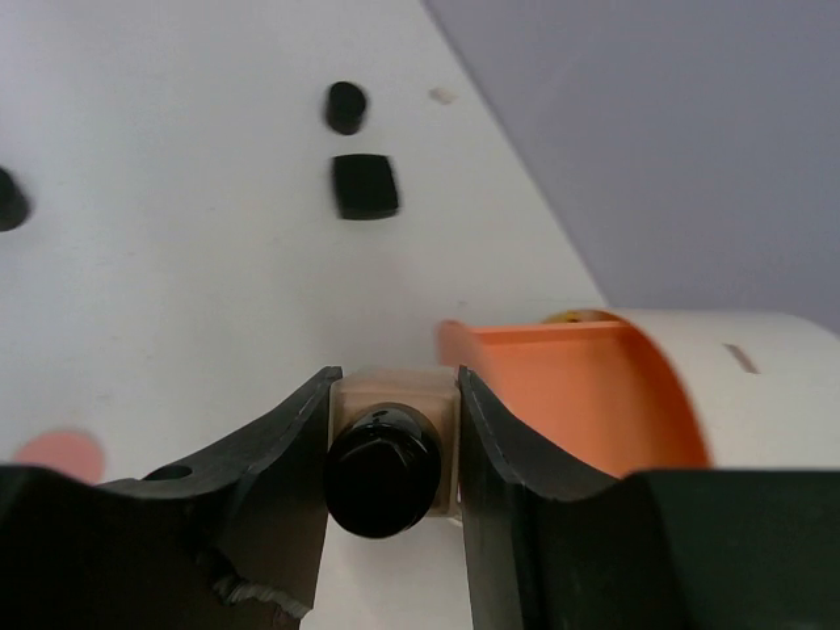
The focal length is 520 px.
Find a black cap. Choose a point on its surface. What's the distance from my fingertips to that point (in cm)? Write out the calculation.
Where the fingertips would meet: pixel (398, 380), depth: about 14.9 cm
Black cap: pixel (345, 97), depth: about 53.1 cm
Ahead = object depth - fingertip depth = 53.1 - 14.9 = 38.2 cm
Right of the fingertips: about -7.1 cm
Down from the fingertips: about -25.0 cm
Distance = sqrt(ahead^2 + right^2 + down^2) = sqrt(38.2^2 + (-7.1)^2 + (-25.0)^2) = 46.2 cm
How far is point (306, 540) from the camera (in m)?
0.101
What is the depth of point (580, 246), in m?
0.598
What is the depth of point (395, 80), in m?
0.601
